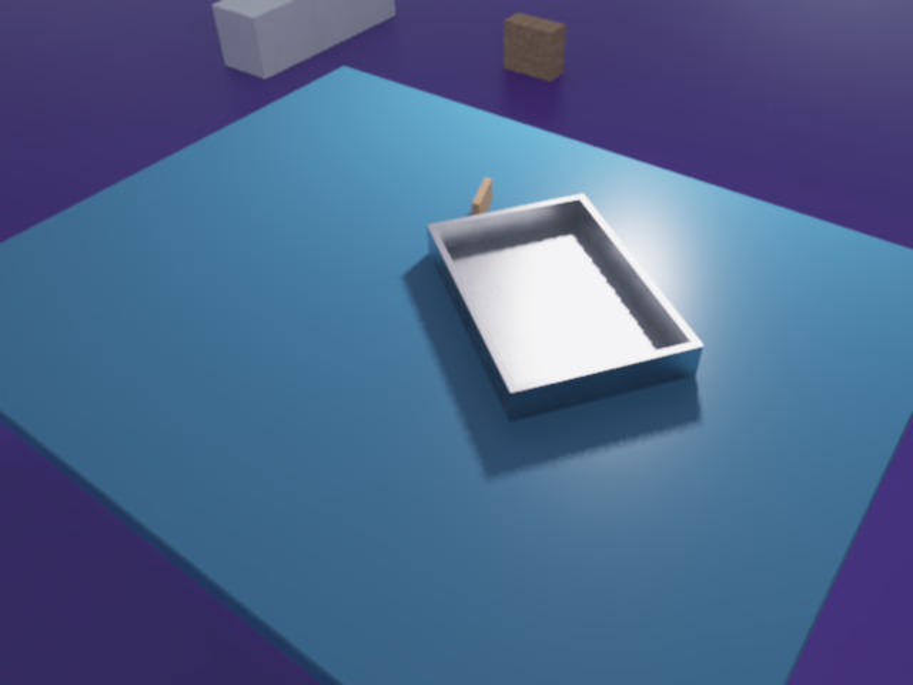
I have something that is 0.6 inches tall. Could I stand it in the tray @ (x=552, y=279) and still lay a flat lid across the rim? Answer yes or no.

yes

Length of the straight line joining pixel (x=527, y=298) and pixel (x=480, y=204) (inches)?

around 6.0 inches

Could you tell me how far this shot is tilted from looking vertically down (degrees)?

around 48 deg

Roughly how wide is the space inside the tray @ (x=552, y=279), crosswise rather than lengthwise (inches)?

around 6.8 inches

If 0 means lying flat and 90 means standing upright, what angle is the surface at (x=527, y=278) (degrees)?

around 0 deg

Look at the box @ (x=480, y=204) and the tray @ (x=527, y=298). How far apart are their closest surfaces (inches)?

around 1.0 inches

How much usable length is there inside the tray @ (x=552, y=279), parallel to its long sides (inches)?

around 10.1 inches

